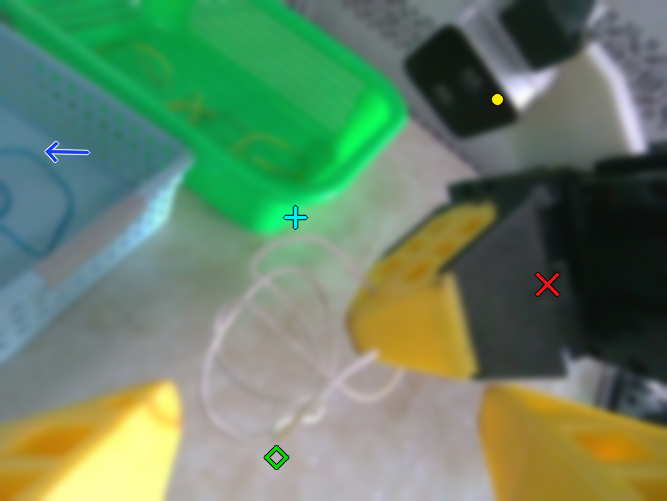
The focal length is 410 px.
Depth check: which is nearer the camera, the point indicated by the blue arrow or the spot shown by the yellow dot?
The spot shown by the yellow dot.
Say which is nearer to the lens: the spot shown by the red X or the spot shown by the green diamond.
The spot shown by the red X.
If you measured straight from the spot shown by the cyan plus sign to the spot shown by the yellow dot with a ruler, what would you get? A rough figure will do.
30 cm.
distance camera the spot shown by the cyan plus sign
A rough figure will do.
43 cm.
